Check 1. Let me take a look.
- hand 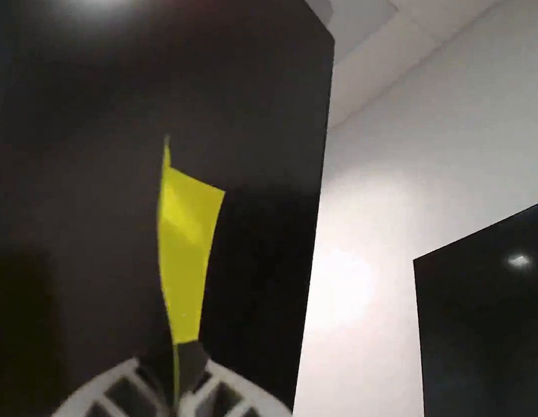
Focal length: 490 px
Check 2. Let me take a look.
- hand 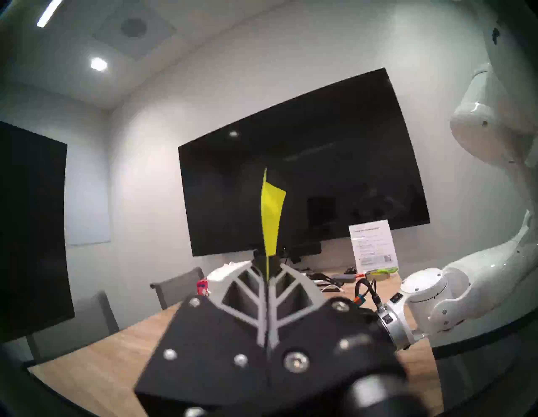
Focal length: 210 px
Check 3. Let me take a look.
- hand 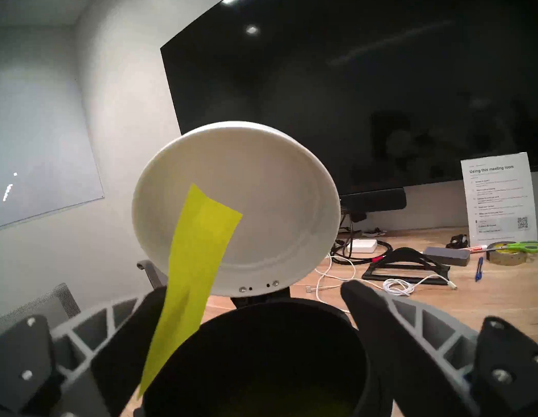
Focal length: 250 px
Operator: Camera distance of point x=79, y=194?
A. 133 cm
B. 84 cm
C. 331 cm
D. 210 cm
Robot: D
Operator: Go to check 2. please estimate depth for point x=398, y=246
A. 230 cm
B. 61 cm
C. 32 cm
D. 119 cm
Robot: D
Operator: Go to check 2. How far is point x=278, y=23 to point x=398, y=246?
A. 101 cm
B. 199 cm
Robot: B
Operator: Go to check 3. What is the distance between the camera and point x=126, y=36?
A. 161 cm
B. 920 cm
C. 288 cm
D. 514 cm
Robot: A
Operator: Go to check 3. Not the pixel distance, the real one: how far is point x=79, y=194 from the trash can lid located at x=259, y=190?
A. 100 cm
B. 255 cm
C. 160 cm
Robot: B
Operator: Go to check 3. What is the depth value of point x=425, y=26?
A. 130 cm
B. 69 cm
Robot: B
